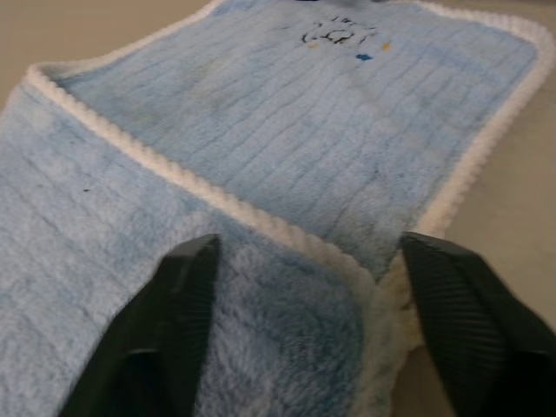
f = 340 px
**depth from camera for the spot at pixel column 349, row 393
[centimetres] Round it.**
8cm.

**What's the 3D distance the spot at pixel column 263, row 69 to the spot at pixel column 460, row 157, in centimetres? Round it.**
11cm.

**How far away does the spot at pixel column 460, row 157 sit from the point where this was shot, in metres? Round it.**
0.13m.

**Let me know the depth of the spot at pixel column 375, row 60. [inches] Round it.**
7in.

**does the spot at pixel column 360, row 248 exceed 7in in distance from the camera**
No.

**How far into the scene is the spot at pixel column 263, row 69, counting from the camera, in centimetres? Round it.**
18cm.

